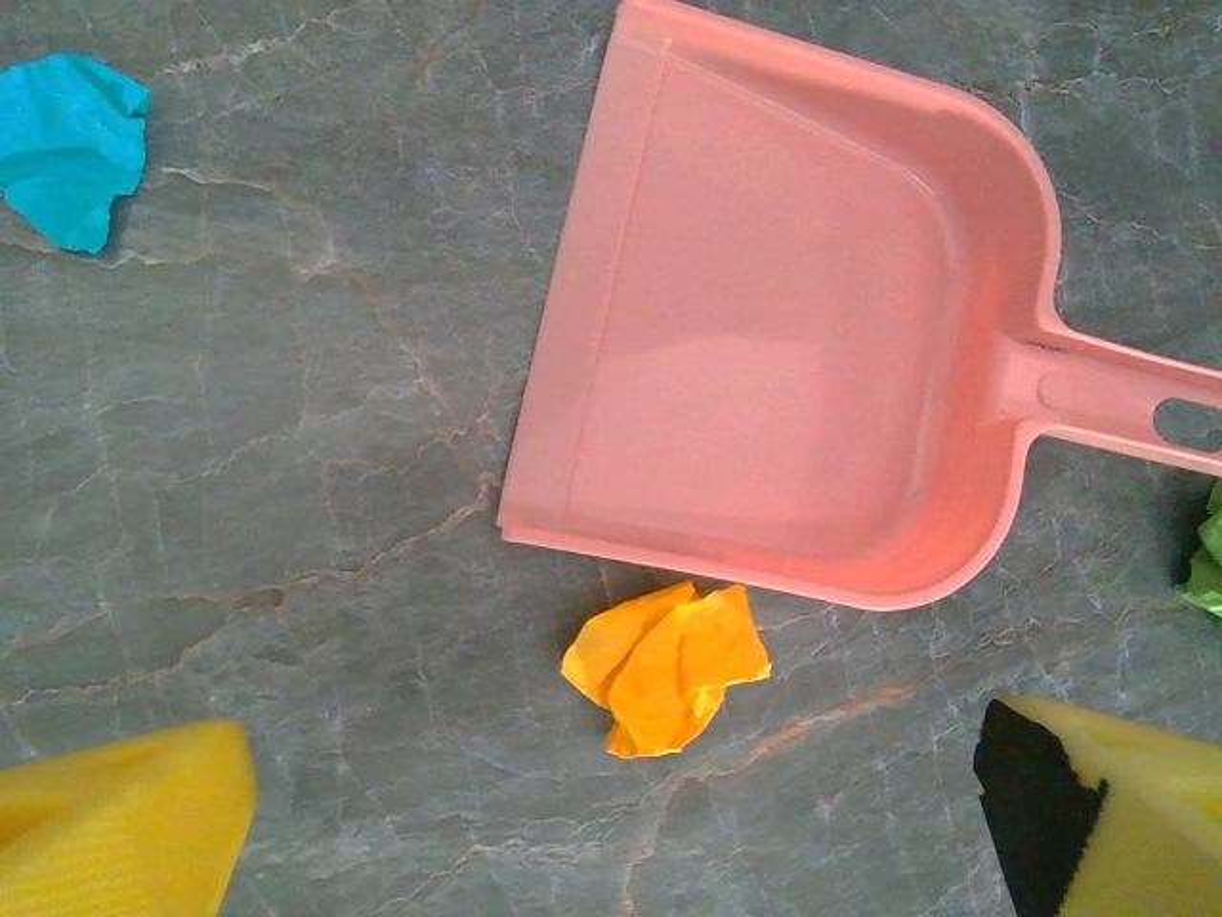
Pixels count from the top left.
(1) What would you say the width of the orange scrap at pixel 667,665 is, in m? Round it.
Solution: Approx. 0.05 m.
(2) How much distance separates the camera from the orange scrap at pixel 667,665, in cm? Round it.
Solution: Approx. 19 cm.
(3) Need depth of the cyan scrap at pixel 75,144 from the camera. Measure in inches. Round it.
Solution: Approx. 6 in.
